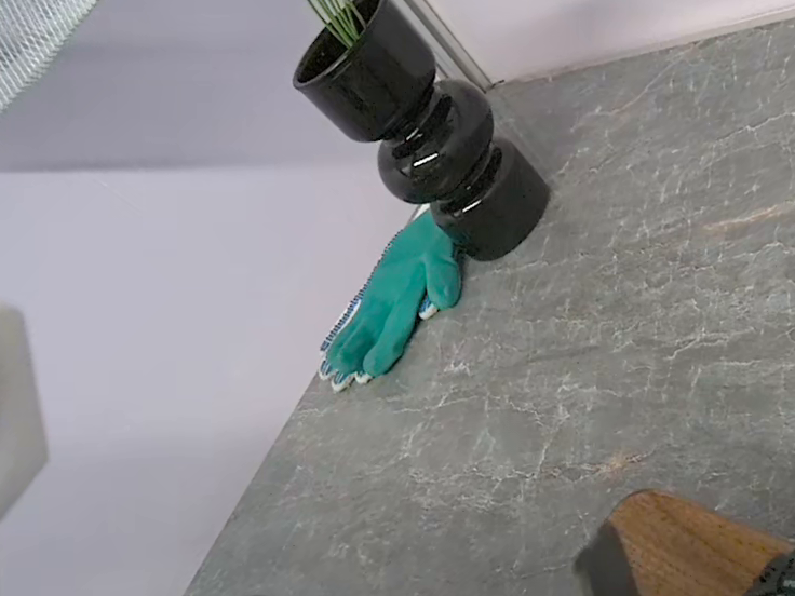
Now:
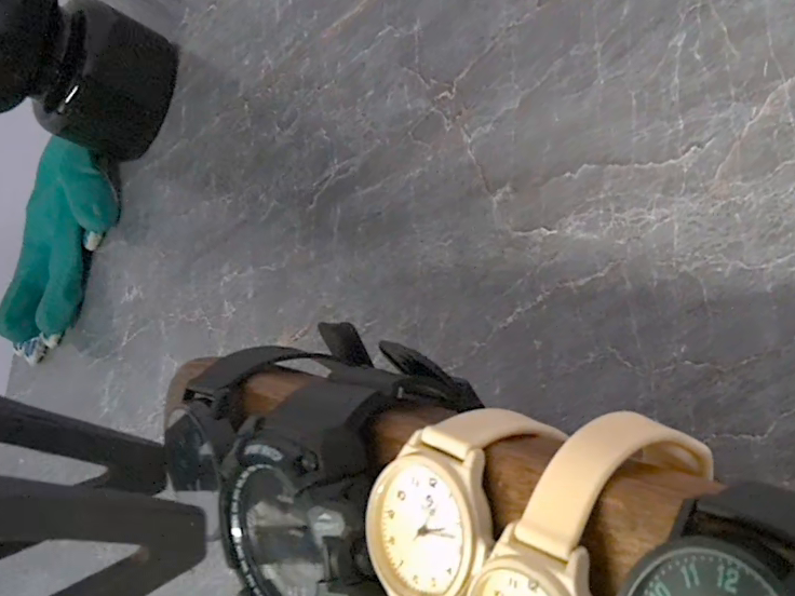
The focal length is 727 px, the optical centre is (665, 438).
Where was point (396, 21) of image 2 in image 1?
[787, 241]
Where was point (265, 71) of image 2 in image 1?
[640, 236]
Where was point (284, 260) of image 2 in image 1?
[631, 392]
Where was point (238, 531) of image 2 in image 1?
out of view
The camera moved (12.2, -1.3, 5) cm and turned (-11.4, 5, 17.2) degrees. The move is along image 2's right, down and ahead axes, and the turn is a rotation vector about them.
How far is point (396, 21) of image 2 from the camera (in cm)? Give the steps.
Match in image 1: (787, 241)
Lens distortion: small, but non-square pixels can throw off triangulation
Estimated depth ≈ 36.2 cm
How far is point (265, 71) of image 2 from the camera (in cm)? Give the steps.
Match in image 1: (640, 236)
Lens distortion: small, but non-square pixels can throw off triangulation
Estimated depth ≈ 42.9 cm
